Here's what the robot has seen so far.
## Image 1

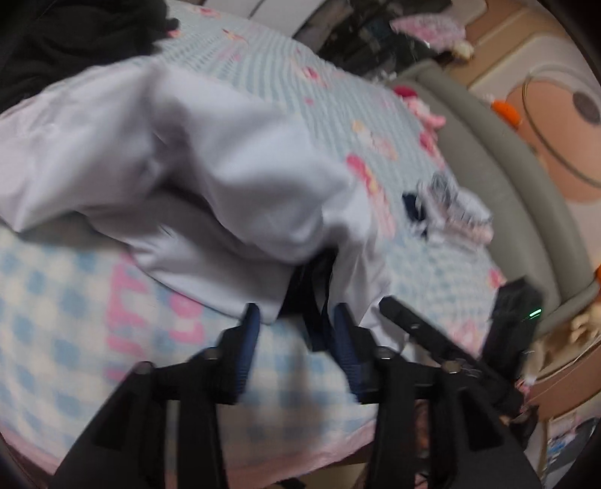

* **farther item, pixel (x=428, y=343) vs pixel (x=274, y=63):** pixel (x=274, y=63)
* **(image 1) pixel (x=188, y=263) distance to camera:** 13.2 centimetres
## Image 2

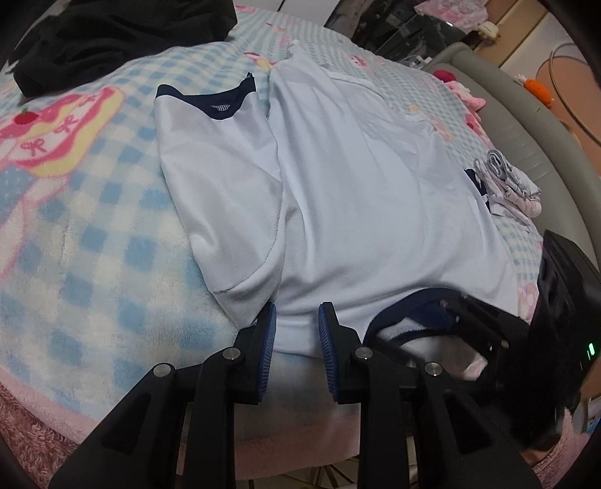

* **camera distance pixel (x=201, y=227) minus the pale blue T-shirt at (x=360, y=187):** -6.9 centimetres
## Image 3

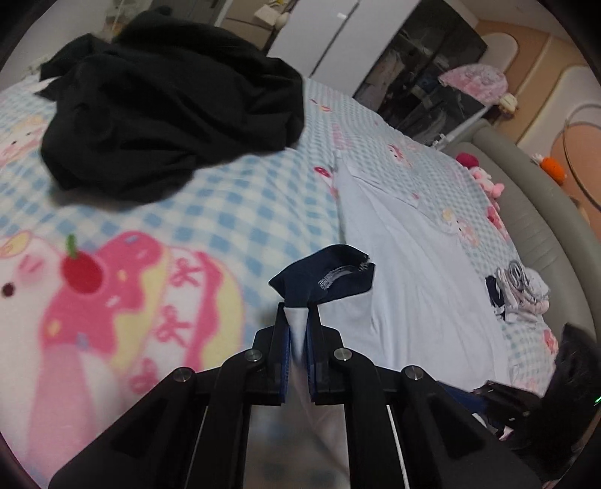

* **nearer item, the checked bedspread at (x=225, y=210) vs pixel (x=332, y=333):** pixel (x=332, y=333)
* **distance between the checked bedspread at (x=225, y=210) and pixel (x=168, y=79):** 15.9 centimetres
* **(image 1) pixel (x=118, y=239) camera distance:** 11.5 centimetres
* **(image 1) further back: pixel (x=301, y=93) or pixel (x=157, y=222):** pixel (x=301, y=93)
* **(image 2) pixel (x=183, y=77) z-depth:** 15.1 centimetres
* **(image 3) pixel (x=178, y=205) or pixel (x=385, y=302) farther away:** pixel (x=385, y=302)
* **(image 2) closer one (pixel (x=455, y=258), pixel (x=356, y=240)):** pixel (x=356, y=240)
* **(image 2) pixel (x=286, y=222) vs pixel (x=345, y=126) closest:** pixel (x=286, y=222)
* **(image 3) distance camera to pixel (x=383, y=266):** 24.8 centimetres
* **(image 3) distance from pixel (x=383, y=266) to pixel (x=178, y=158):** 24.2 centimetres
